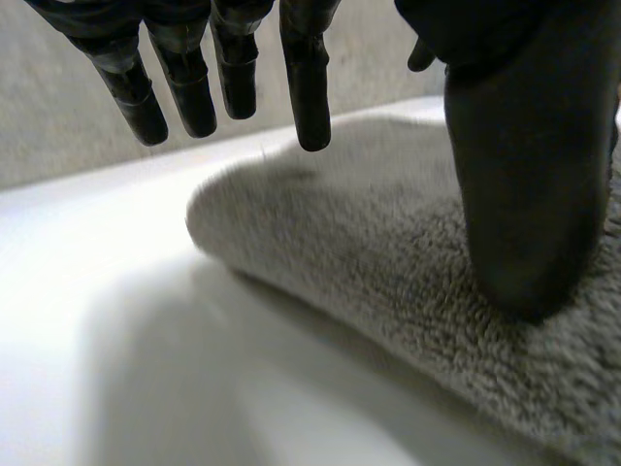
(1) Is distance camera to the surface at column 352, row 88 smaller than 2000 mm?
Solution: Yes
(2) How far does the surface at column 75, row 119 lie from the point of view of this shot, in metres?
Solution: From the lens, the surface at column 75, row 119 is about 0.544 m away.
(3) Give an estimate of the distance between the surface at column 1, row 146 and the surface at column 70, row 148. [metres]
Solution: A string stretched from the surface at column 1, row 146 to the surface at column 70, row 148 would measure 0.078 m.
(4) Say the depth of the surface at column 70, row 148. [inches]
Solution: Relative to the camera, the surface at column 70, row 148 sits at a depth of 21.7 in.
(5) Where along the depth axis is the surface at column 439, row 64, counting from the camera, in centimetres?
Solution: In camera coordinates, the surface at column 439, row 64 has a depth of 91.5 cm.
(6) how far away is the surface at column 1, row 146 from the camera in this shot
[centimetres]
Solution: The distance from the camera to the surface at column 1, row 146 is 50.7 cm.
